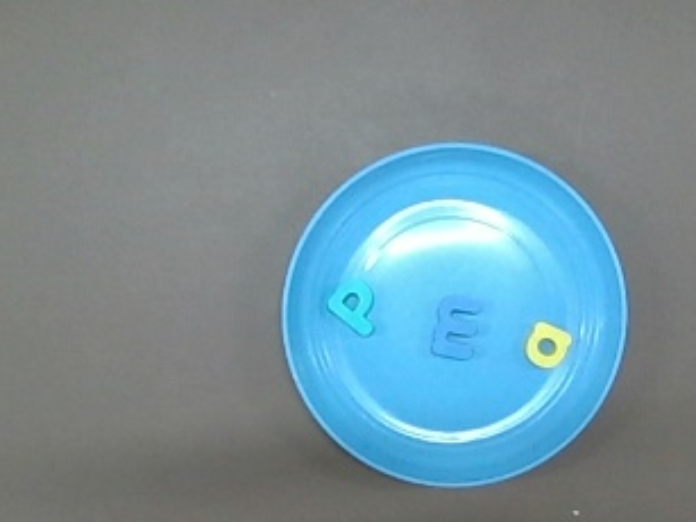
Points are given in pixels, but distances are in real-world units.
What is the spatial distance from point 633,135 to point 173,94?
0.896ft

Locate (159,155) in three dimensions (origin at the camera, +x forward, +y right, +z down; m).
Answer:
(0.532, -0.110, -0.061)

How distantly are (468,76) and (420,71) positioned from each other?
0.028 m

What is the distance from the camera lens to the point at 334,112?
1.740ft

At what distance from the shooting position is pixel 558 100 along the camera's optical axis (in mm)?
528

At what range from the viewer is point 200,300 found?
530 millimetres

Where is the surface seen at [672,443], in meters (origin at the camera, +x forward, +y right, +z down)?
(0.524, 0.200, 0.112)

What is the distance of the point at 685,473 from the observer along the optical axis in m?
0.523

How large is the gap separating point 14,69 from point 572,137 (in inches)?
12.98

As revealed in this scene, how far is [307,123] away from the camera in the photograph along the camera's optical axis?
53.1 cm

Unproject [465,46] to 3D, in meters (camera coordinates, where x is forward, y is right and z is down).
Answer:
(0.530, 0.070, -0.124)

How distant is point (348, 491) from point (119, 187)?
0.227m

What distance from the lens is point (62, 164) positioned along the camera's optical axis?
0.532 meters

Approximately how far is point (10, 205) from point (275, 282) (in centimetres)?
16.3

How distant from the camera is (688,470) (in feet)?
1.718

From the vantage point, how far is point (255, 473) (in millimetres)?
528

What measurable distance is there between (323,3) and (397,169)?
108mm

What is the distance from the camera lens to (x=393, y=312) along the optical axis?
0.520 m
